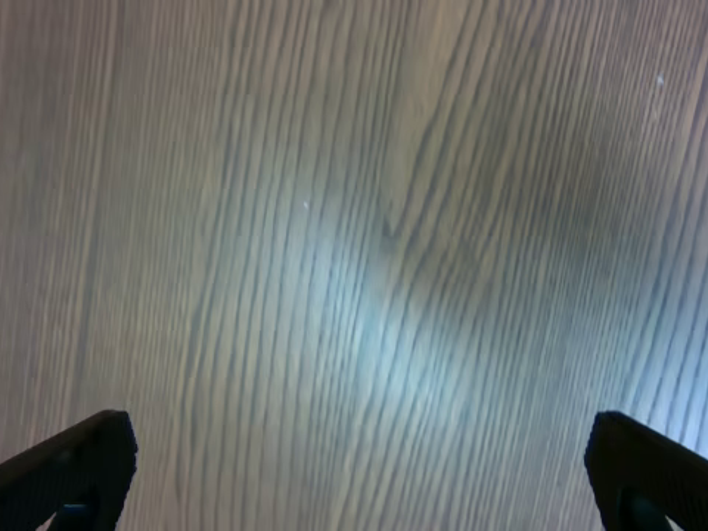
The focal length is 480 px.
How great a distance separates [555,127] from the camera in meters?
0.289

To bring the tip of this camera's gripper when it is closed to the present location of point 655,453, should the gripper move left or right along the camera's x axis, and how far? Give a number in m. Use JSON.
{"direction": "right", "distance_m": 0.048}

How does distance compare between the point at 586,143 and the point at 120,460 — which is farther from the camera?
the point at 586,143

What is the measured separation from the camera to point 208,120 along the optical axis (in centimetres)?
31.8

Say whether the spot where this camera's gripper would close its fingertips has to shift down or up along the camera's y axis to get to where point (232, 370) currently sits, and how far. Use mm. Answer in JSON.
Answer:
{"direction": "down", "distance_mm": 38}

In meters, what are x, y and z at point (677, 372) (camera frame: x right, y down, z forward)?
(0.197, 0.065, 0.290)

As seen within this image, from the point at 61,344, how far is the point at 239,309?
0.461ft

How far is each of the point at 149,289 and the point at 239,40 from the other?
7.06 inches

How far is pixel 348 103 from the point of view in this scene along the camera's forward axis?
0.305 m

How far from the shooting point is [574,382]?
0.979 ft

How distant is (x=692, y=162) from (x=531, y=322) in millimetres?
132

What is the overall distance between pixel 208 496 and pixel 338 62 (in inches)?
12.21

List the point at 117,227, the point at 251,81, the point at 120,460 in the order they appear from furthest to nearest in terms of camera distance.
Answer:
the point at 117,227
the point at 251,81
the point at 120,460

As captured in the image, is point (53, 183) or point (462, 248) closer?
point (462, 248)

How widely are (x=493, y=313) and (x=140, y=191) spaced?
0.250 meters

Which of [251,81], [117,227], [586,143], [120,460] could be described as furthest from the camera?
[117,227]

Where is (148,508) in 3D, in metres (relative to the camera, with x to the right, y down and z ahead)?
(-0.150, 0.177, 0.347)

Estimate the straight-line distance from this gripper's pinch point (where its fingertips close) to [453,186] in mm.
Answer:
230

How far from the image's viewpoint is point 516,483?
0.308 m

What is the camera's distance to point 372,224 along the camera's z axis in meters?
0.308

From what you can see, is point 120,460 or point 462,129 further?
point 462,129

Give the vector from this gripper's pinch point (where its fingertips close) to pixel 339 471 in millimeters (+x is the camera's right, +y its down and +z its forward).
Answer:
(-9, 105, 229)

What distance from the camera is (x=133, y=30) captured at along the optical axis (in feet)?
1.053

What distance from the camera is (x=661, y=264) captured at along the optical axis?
0.939 ft

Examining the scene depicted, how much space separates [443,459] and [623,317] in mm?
144

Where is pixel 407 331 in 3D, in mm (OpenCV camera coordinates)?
(35, 42, 311)

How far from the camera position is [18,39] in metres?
0.333
